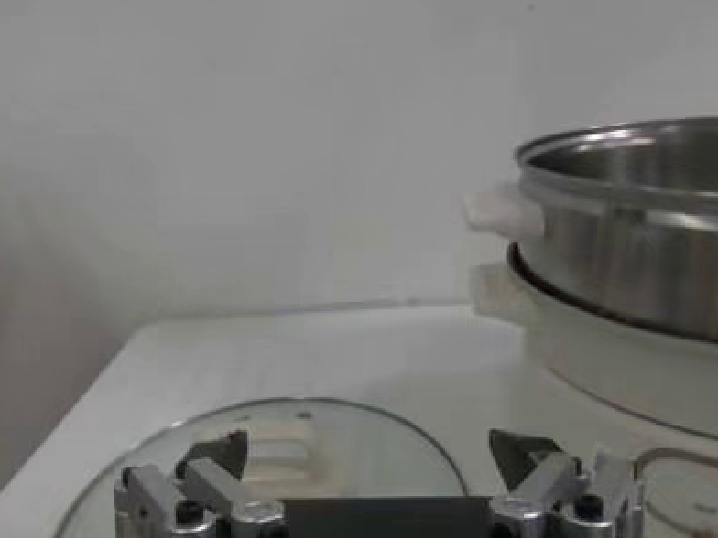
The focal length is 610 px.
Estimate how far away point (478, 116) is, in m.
0.671
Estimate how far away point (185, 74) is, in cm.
67.4
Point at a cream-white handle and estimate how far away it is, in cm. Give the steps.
Pixel: (502, 302)
Opposite edges: (478, 314), (518, 285)
Size in pixels = √((518 − 478)² + (314 − 285)²) = 49 px
Actual size ≈ 3.3 cm
Distance from the camera = focal length × actual size ÷ size in pixels = 610 × 3.3 ÷ 49 = 41.1 cm
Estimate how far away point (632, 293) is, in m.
0.313
